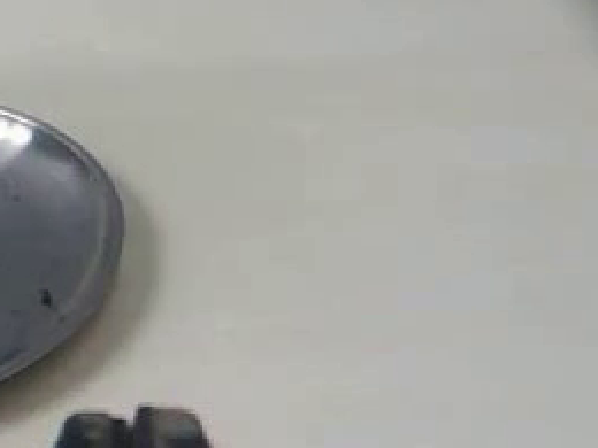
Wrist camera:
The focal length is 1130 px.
Tell me if pixel [100, 286] is nearer to the camera than 30 centimeters. Reply YES or NO.
NO.

How far would I have to move to get from pixel [293, 426] to the round steel plate at [8, 240] in a straight line?
About 13.6 centimeters.

Please tell me whether pixel [42, 95] or pixel [284, 313] is farther from the camera.
Pixel [42, 95].

Which object has the greater depth, pixel [445, 53] or pixel [543, 412]?
Pixel [445, 53].

How far is pixel [293, 426] from me, looking through this camera?
About 37.6 centimeters.

